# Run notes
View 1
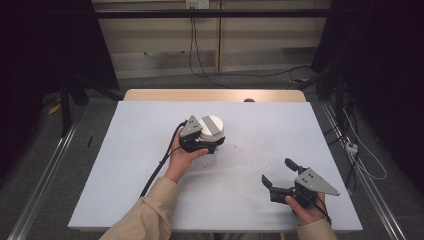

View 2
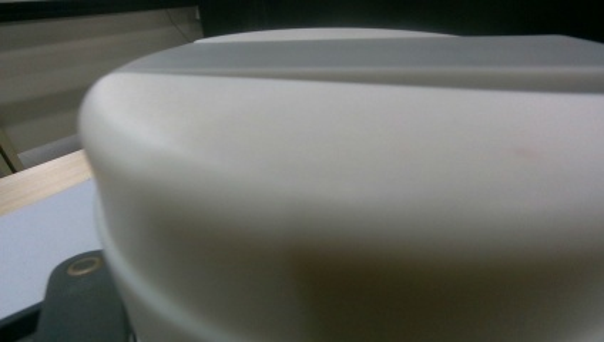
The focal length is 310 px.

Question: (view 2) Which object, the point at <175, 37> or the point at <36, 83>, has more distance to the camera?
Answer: The point at <175, 37>.

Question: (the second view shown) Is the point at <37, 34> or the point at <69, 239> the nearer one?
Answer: The point at <69, 239>.

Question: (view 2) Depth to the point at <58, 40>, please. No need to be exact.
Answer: Approx. 1.06 m.

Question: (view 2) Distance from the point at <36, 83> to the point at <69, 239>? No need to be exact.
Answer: Approx. 1.20 m.

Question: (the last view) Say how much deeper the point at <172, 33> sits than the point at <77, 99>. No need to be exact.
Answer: Approx. 0.18 m.

